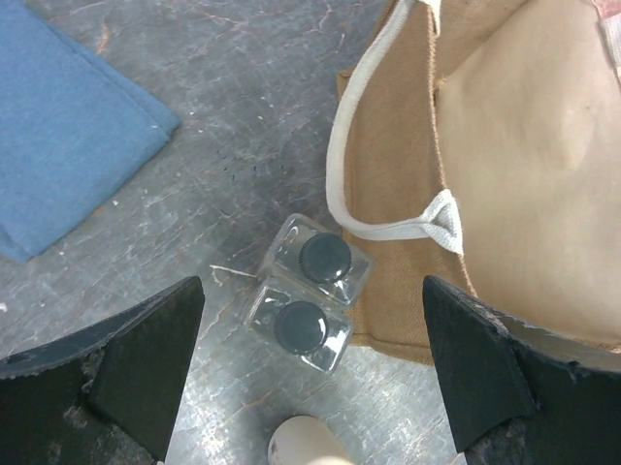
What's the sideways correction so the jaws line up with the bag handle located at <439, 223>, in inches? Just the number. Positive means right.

2.8

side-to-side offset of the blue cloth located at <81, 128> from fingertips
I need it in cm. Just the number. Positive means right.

-23.8

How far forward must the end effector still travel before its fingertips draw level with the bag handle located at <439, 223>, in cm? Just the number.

5.9

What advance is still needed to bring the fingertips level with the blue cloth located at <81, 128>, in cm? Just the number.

24.9

